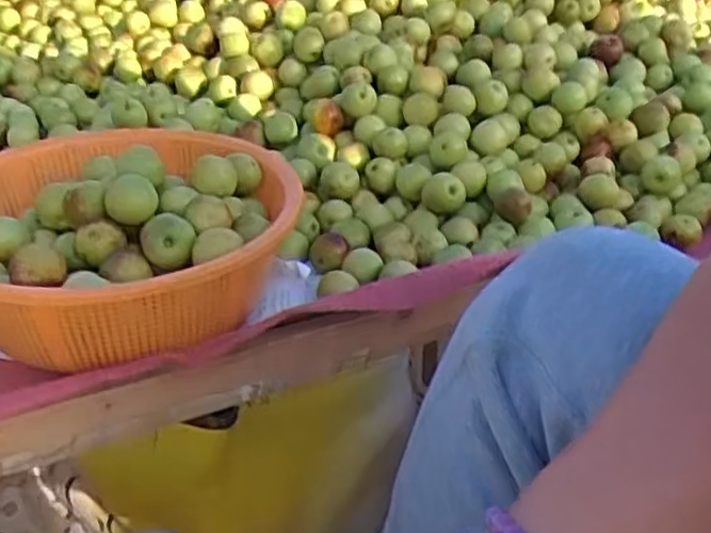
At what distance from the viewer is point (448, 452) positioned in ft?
1.40

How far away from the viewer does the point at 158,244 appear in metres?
0.51

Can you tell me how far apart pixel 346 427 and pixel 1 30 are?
678mm

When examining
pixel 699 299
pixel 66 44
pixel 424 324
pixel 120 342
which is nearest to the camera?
pixel 699 299

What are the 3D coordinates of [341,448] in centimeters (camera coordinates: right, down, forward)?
(-1.3, 16.7, 70.6)

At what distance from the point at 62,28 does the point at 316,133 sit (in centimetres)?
41.6

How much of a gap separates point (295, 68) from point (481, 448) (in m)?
0.52

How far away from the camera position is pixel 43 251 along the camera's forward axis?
0.50 metres

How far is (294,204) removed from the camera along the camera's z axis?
1.809 feet

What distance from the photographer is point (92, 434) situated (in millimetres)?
492

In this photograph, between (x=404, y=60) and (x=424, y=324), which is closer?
(x=424, y=324)

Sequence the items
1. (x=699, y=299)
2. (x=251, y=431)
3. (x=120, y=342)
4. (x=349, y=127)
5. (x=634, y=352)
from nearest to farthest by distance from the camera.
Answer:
(x=699, y=299) → (x=634, y=352) → (x=120, y=342) → (x=251, y=431) → (x=349, y=127)

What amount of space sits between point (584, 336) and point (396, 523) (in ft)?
0.57

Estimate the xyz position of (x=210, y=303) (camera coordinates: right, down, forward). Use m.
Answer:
(-0.092, 0.023, 0.486)

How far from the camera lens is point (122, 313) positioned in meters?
0.46

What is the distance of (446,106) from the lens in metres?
0.77

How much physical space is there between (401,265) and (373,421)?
19.4 centimetres

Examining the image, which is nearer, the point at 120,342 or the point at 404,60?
the point at 120,342

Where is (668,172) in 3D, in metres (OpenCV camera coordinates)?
(0.291, -0.088, 0.722)

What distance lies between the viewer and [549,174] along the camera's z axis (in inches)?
28.55

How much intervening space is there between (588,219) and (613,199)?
0.04m

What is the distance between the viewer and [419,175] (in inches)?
27.77

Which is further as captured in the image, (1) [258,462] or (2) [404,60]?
(2) [404,60]
